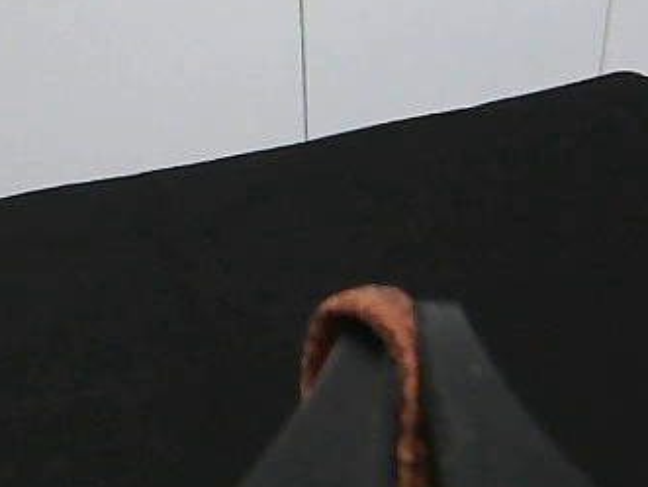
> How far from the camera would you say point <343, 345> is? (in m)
Roughly 0.106 m
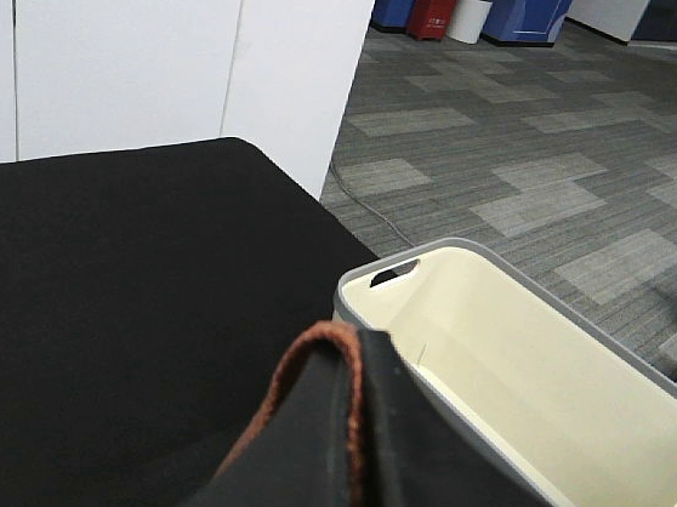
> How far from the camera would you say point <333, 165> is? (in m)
Roughly 2.840 m
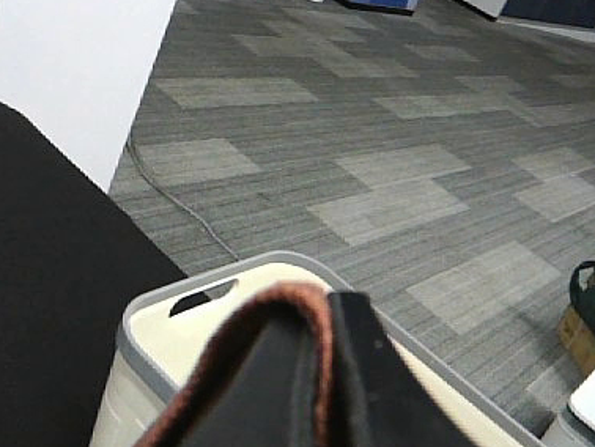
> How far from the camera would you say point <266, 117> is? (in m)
Roughly 3.464 m
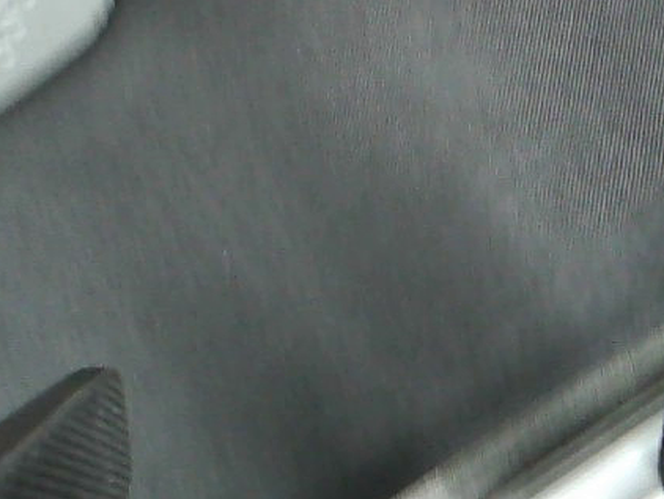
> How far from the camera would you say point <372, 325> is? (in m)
Roughly 0.313 m
